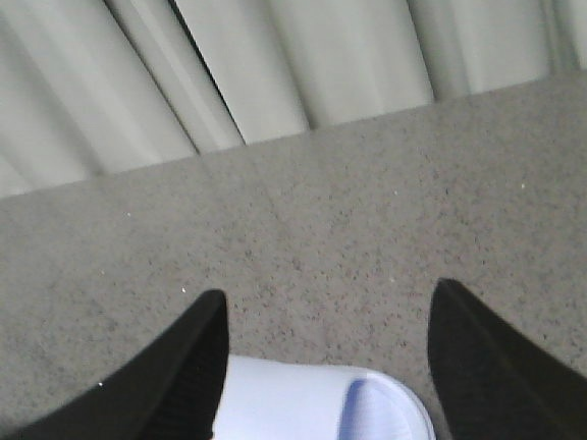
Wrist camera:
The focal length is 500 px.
Operator: How far away along the pointing direction is the slipper at pixel 272,399 from the gripper fingertips?
Robot: 5.1in.
Operator: Estimate how far the slipper at pixel 272,399 sits to the left or right of the gripper tips.
Robot: 1.3in left.
Operator: How much higher or lower than the tool line is the slipper at pixel 272,399, as seen by the wrist camera?
Robot: 5.8in down.
